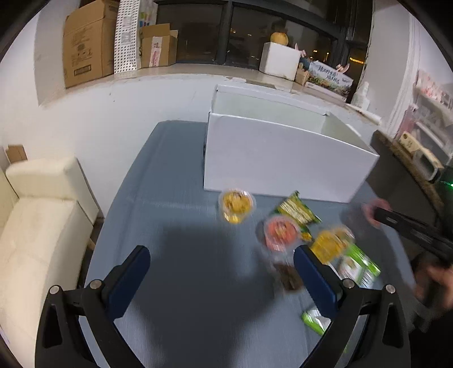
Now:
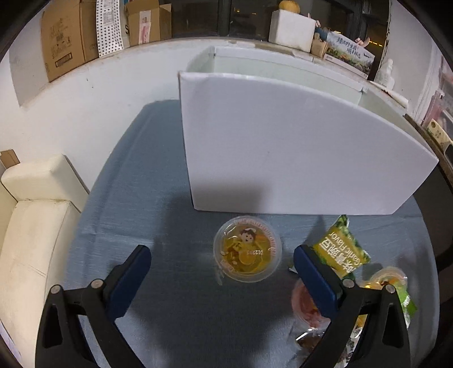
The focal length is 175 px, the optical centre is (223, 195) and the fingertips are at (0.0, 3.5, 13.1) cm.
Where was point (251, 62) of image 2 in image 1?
[244, 97]
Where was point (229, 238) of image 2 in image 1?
[227, 196]
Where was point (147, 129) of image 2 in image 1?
[165, 141]
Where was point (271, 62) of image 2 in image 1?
[258, 98]
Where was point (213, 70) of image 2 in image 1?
[217, 104]
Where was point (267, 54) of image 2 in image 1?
[256, 92]
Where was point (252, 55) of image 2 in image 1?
[246, 92]
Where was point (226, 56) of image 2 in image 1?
[226, 92]
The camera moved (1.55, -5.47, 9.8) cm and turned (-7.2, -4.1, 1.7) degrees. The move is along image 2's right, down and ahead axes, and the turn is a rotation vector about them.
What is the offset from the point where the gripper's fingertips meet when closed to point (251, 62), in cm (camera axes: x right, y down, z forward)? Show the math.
In image 1: (244, 97)
Lens distortion: too large to triangulate
Depth ~ 20.4 cm
Right of the camera ~ 4.3 cm
Down from the camera ~ -20.0 cm
From the fingertips = (right, down, depth) - fingertips = (4.3, -20.0, 20.4) - (0.0, 3.5, 13.1) = (4.3, -23.5, 7.3) cm
Between the fingers? no
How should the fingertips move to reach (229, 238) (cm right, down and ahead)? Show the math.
In image 1: (227, 196)
Lens distortion: small
With the camera's turn undone = (227, 196) rotated by (7.2, 4.1, -1.7) degrees = (239, 174)
Disparity in y = 174 - 238 = -64 px
Pixels from centre = 174 - 195 = -21 px
Depth = (focal length * move down - pixels from centre * move ahead) / disparity = (175 * (-5.47) - (-21) * 9.8) / (-64) = (-957.25 - (-205.8)) / (-64) = -751.45 / (-64) = 11.7 cm
Right of the camera = (x - centre x) * depth / focal length = (229 - 223) * 11.7 / 175 = 0.4 cm
Down from the camera = (y - centre y) * depth / focal length = (238 - 195) * 11.7 / 175 = 2.9 cm
From the fingertips = (right, down, depth) - fingertips = (0.4, 2.9, 11.7) - (0.0, 3.5, 13.1) = (0.4, -0.6, -1.4) cm
Between the fingers? yes
